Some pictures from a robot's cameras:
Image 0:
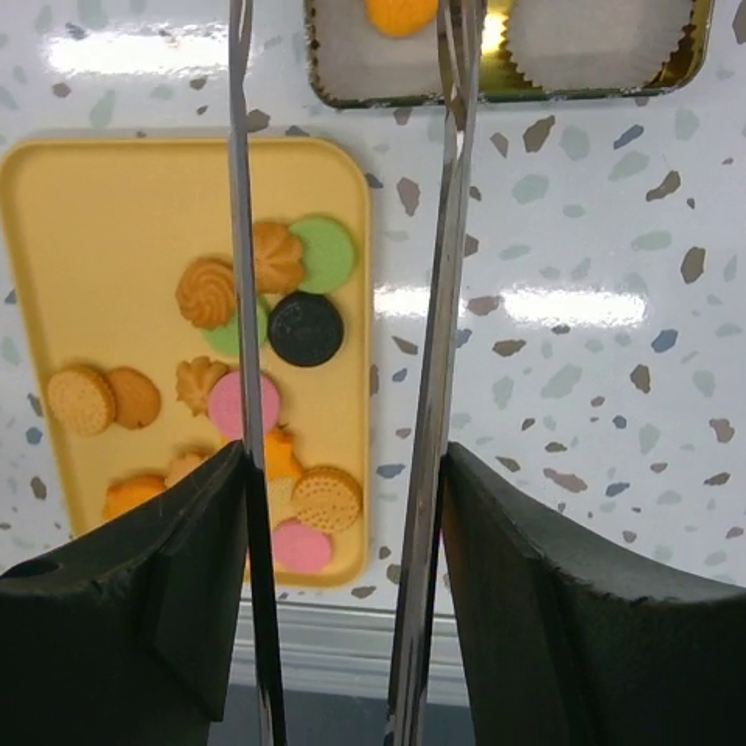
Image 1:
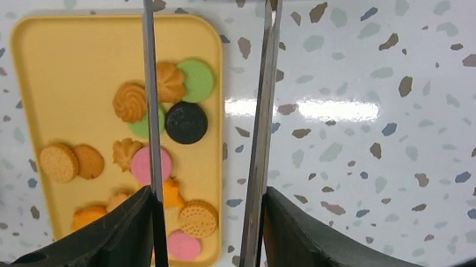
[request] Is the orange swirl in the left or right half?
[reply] Left.
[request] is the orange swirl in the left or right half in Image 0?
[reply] Left.
